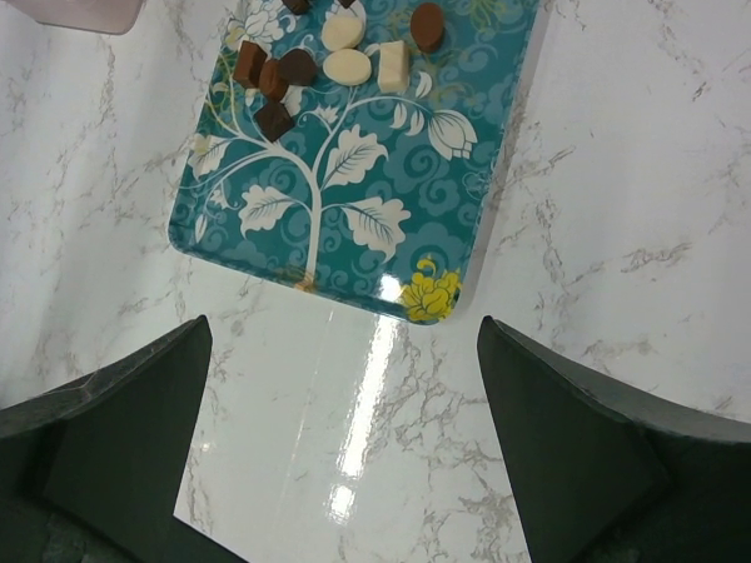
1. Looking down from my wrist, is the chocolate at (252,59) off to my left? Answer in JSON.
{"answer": true}
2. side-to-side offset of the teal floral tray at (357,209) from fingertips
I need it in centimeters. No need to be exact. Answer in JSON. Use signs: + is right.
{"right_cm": 1}
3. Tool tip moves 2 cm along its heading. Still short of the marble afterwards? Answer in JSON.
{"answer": true}
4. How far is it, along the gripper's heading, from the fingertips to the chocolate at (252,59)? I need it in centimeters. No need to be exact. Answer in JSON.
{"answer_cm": 32}
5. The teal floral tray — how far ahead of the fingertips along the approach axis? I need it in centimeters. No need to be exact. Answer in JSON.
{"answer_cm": 20}
